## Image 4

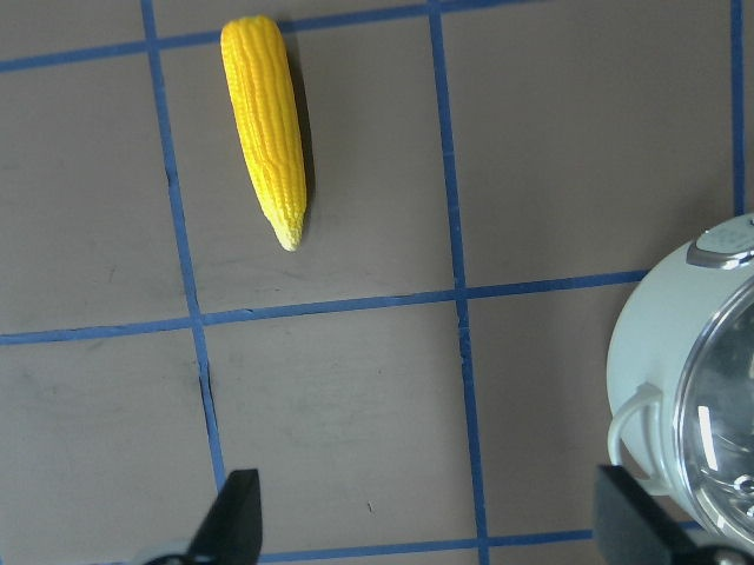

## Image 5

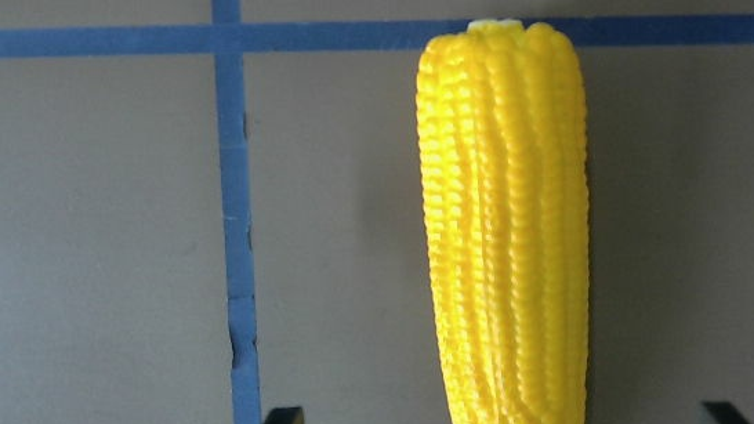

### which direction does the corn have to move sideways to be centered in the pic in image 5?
left

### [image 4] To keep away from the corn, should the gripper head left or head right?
right

